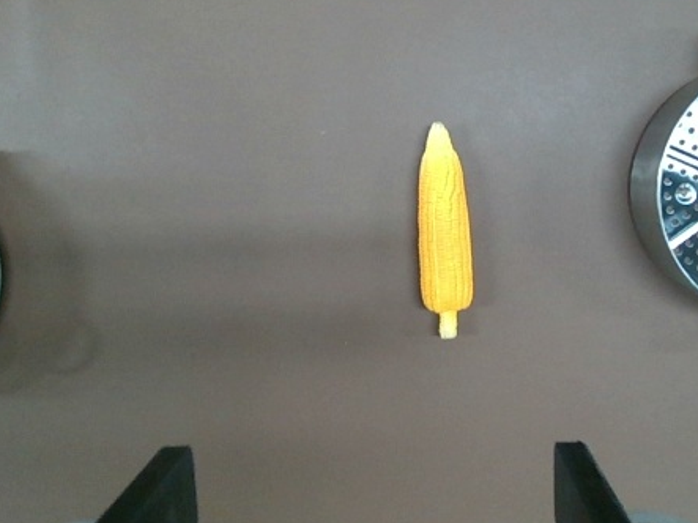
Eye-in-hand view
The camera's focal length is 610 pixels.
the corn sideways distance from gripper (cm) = right: 4.2
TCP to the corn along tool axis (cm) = 40.8
